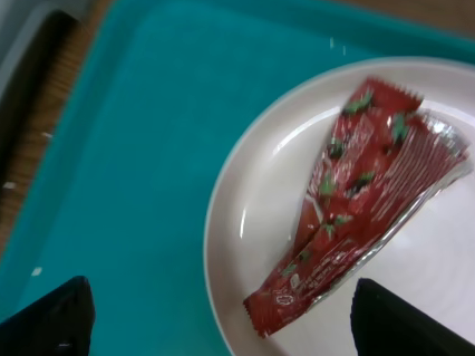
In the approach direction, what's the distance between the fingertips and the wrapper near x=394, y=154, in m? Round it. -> 0.09 m
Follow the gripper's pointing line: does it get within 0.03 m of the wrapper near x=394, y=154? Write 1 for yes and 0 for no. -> 0
